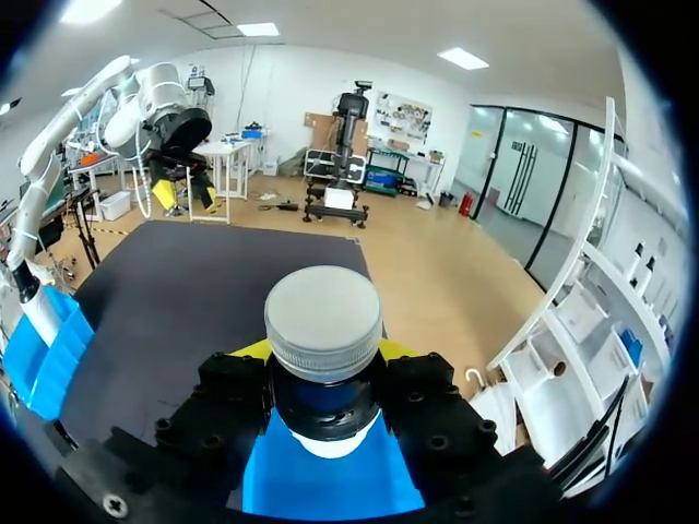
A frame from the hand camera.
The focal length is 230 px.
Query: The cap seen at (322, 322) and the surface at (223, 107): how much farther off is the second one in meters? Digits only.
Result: 3.03
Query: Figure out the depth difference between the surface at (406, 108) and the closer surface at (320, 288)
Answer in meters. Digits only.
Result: 3.41
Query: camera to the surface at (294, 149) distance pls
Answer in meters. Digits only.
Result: 3.73
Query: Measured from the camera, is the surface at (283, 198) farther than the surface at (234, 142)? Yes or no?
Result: Yes
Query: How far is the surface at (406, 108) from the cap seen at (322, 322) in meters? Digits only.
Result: 4.56
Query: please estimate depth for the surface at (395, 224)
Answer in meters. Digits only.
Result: 2.79
